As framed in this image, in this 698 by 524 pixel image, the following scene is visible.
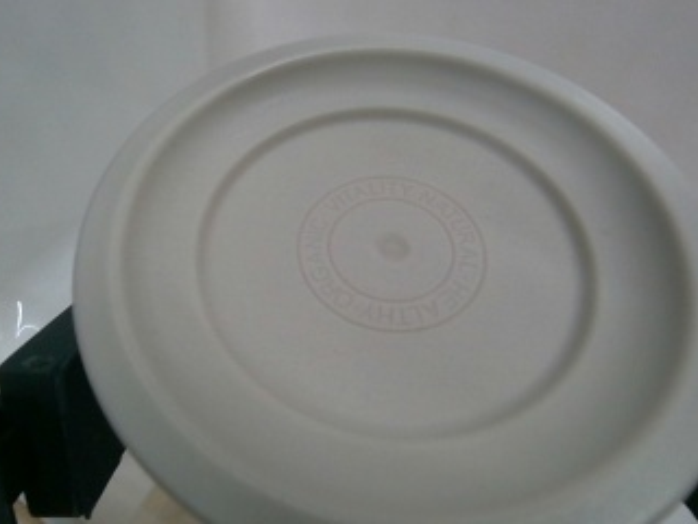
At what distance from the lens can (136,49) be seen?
5.76 inches

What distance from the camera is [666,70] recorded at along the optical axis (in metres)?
0.11

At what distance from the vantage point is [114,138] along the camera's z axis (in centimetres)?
15.4

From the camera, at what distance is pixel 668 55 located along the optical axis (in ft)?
0.36

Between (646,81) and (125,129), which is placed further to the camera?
(125,129)

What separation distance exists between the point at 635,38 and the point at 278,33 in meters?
0.10

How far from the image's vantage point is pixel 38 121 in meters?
0.13

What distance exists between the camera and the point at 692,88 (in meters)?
0.11

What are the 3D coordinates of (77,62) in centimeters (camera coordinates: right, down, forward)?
(-7.8, -5.8, 13.2)

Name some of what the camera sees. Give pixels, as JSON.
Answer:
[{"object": "pale round plate", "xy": [408, 284]}]

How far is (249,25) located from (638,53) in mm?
117

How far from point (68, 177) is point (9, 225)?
2.3 cm

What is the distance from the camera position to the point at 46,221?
0.14 meters

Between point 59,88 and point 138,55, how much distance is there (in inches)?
1.11

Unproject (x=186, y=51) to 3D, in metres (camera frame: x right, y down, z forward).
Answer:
(-0.057, -0.073, 0.161)

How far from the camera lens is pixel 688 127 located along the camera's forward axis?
0.383 feet

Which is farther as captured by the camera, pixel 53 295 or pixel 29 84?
pixel 53 295
